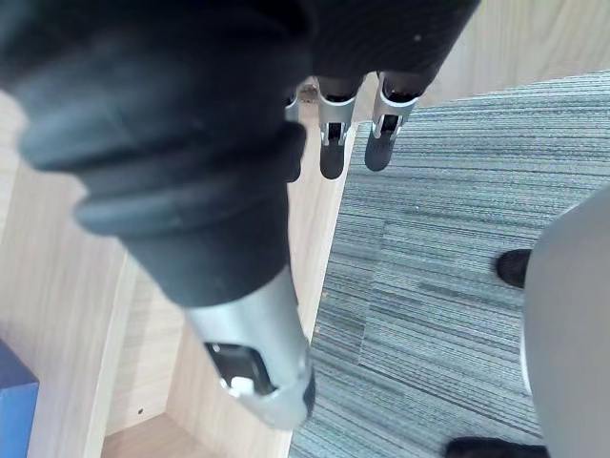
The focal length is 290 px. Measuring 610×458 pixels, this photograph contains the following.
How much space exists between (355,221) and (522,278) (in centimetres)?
31.8

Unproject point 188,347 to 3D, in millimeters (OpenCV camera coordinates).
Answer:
(-285, 284, 761)

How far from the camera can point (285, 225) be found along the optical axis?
0.06 metres

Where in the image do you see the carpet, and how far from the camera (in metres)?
(457, 239), 0.547 metres

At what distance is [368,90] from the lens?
0.53 metres

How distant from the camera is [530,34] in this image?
0.38m

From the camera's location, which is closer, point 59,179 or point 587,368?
point 587,368

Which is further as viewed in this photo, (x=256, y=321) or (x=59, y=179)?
(x=59, y=179)

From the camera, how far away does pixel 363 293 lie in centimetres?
62.7

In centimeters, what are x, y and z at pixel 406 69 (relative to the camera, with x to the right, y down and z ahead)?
(3.0, -4.6, 7.8)

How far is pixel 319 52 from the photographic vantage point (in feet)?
0.21

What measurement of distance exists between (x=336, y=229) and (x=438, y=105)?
329mm

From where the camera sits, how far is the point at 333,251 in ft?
2.21

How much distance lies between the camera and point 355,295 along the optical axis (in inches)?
24.95

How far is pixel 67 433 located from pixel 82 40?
416 millimetres

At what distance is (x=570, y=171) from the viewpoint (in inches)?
18.65

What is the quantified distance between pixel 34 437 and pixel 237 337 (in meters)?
0.47

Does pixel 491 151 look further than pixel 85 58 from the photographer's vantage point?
Yes
